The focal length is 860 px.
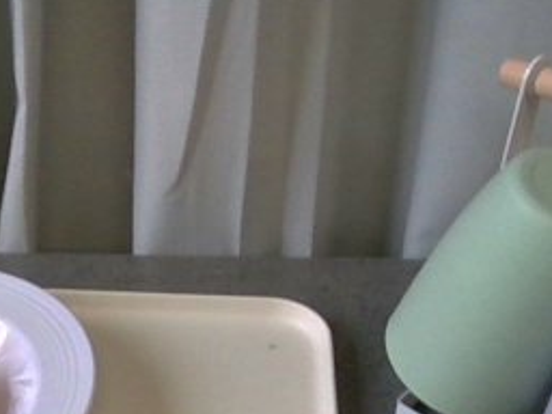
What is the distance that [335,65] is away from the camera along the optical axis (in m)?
0.528

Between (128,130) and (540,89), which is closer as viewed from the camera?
(540,89)

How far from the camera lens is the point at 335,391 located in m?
0.452

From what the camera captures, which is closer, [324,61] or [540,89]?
[540,89]

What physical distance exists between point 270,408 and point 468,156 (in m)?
0.203

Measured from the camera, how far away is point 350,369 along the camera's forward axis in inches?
19.01

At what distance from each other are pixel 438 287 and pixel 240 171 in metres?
0.208

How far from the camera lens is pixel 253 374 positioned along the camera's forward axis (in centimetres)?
47.3

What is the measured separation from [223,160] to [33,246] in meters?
0.152

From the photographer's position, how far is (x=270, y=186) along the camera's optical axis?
0.561 meters

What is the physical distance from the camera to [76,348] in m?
0.435

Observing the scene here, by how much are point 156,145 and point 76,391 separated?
0.179 metres

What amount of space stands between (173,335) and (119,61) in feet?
0.558

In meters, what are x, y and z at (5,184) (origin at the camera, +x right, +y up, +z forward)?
(-0.180, 0.016, 0.562)

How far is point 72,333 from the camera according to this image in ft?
1.459

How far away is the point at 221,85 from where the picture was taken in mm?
511

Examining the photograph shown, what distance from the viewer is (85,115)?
54.8 centimetres

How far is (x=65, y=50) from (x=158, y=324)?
174 millimetres

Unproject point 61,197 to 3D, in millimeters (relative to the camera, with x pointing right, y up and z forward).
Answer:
(-145, 7, 576)

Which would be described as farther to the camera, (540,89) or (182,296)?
(182,296)

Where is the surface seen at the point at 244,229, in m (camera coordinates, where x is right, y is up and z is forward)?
(-0.021, -0.016, 0.576)
